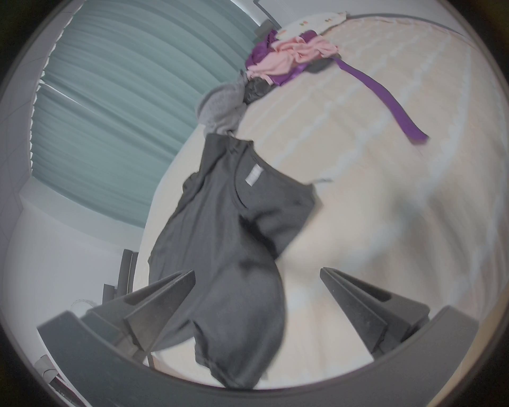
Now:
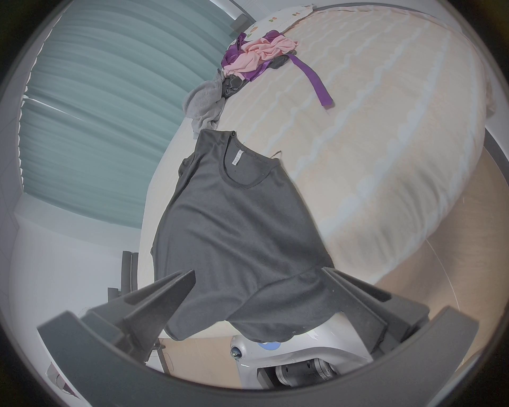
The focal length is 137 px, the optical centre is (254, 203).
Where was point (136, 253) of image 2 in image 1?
[136, 254]
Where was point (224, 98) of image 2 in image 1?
[246, 103]
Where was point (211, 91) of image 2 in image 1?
[231, 93]
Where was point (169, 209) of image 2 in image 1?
[167, 229]
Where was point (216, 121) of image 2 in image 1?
[234, 130]
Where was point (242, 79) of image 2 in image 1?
[270, 83]
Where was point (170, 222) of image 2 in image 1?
[167, 246]
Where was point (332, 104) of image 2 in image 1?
[423, 138]
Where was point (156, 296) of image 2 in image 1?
on the gripper
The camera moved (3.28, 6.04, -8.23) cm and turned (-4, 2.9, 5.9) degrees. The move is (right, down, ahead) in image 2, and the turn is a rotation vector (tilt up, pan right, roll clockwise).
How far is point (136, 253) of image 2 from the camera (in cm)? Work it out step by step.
Same point in image 1: (136, 254)
Lens distortion: too large to triangulate
Estimated depth ≈ 180.0 cm
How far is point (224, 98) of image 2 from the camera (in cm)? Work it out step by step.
Same point in image 1: (246, 103)
Lens distortion: too large to triangulate
Estimated depth ≈ 42.9 cm
